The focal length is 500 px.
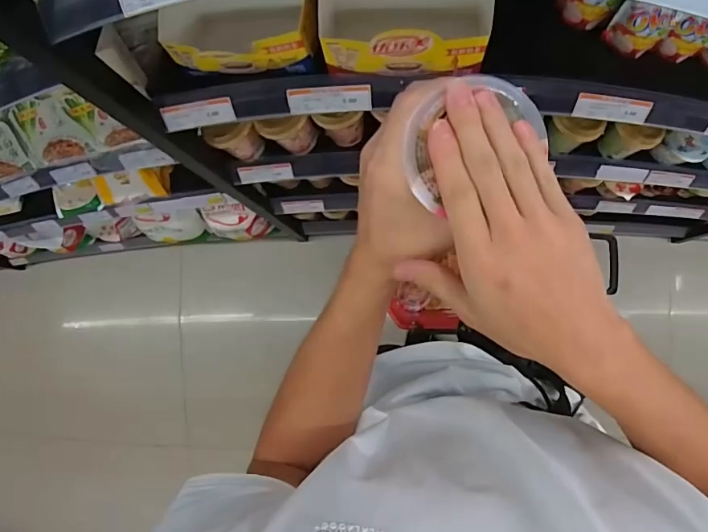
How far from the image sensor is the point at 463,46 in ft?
1.468

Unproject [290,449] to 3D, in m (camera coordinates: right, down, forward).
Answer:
(-0.057, 0.146, 0.385)

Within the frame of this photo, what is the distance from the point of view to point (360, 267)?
1.105ft

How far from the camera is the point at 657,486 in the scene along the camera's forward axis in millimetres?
255

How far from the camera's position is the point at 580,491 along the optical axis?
0.251 metres

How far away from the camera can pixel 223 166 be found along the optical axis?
0.791 metres

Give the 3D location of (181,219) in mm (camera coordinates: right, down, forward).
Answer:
(-441, -124, 1192)

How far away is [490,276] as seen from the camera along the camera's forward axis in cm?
27.2

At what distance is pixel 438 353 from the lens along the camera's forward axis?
555mm

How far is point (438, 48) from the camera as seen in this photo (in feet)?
1.464

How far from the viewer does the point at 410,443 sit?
0.357 metres

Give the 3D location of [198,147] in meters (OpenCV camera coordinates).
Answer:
(-0.250, -0.185, 0.731)

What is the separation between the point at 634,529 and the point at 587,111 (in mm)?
485
